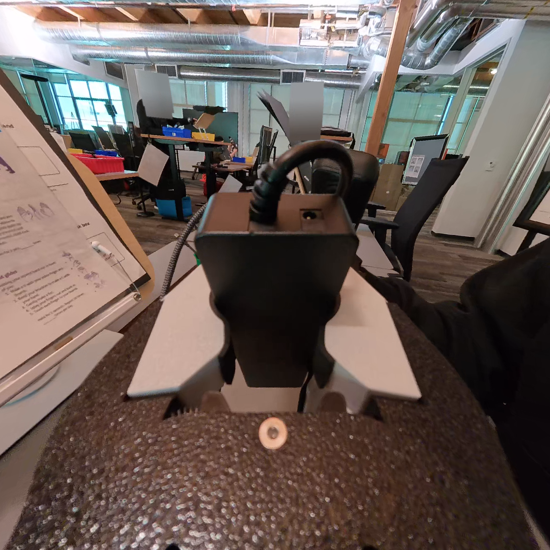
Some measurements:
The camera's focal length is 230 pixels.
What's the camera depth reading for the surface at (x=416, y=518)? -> 1.5 in
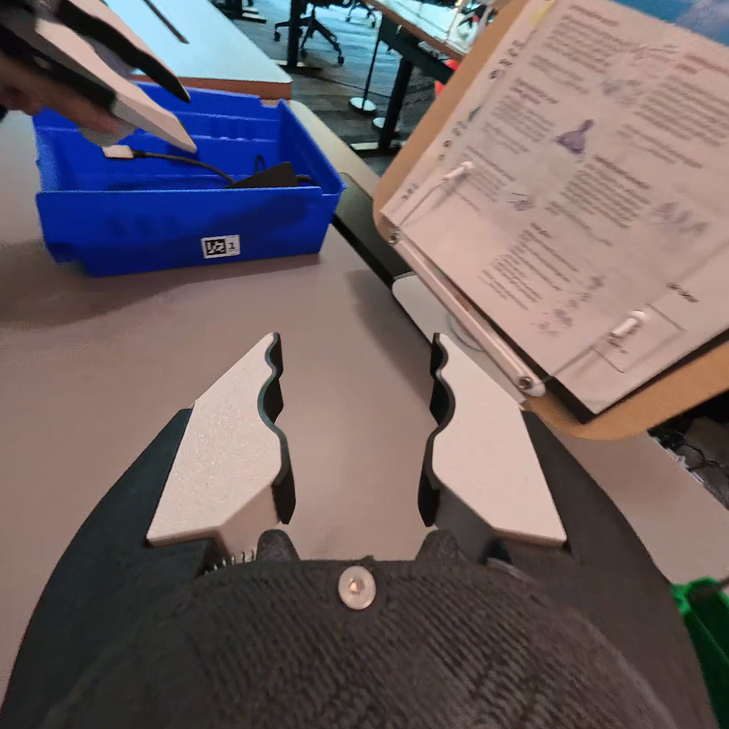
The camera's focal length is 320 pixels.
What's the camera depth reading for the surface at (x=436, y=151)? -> 12.7 in
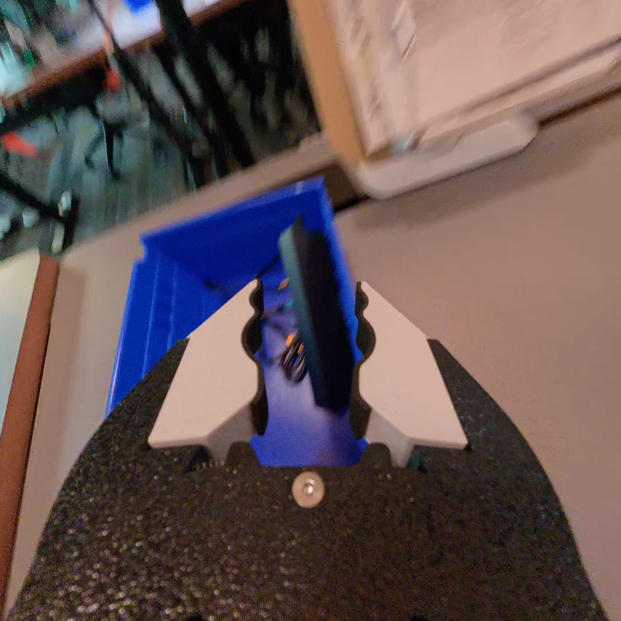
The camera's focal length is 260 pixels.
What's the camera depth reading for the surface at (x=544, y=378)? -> 9.3 in
